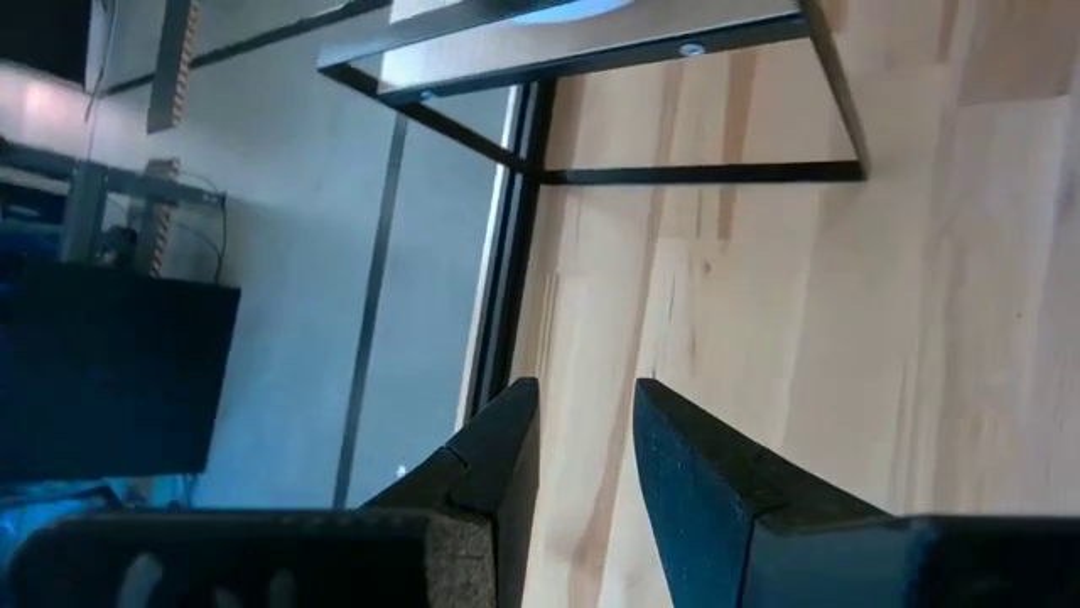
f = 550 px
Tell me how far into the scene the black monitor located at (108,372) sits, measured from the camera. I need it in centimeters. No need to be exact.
Along the camera's viewing axis, the black monitor located at (108,372) is 215 centimeters out.
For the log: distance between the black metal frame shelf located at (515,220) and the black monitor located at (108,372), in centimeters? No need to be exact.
In the real scene, the black metal frame shelf located at (515,220) and the black monitor located at (108,372) are separated by 247 centimeters, point to point.
